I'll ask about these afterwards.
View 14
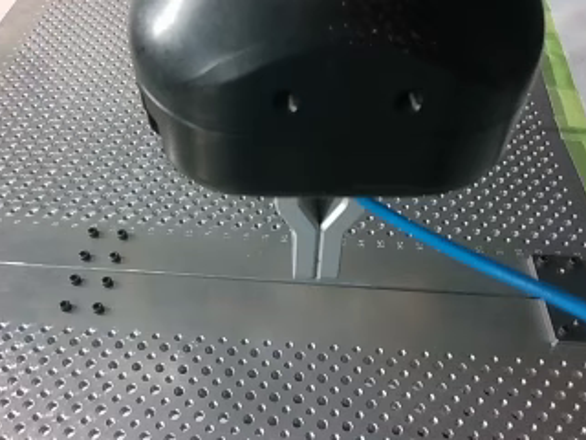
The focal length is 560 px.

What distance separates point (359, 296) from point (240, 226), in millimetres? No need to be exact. 146
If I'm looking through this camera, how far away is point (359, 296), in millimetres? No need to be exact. 532
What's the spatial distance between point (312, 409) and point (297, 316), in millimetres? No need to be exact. 90
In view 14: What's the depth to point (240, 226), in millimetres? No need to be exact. 585
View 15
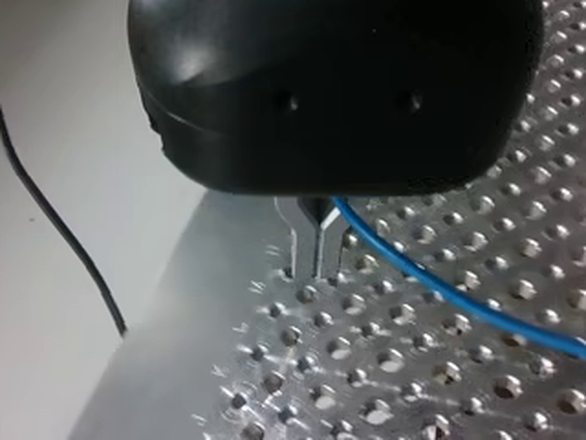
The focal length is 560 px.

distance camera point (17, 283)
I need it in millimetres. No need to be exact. 1204
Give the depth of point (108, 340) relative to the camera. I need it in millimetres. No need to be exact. 1060
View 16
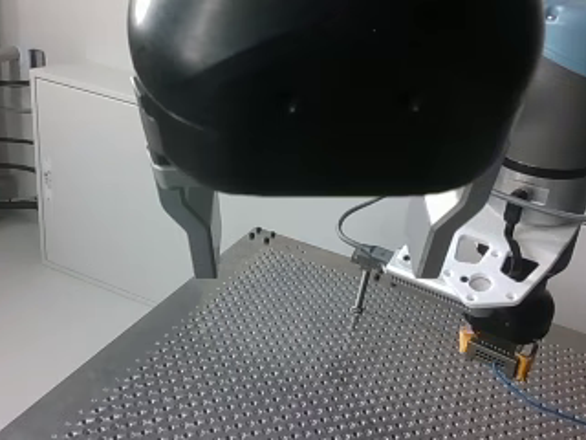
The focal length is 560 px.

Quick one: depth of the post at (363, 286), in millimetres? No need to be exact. 839
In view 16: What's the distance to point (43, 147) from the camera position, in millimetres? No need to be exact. 1851
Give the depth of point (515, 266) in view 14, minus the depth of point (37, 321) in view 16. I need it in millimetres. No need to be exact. -1203
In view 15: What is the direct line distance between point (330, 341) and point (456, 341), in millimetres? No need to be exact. 47
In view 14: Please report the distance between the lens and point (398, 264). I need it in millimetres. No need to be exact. 559
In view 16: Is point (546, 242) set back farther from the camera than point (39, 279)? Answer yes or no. No.
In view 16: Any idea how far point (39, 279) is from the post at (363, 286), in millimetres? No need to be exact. 1525
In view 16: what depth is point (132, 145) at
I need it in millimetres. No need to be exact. 1705
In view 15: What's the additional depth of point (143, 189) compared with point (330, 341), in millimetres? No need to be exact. 1094
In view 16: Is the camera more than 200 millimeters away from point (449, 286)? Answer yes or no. Yes.
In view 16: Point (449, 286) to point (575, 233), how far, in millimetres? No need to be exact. 105
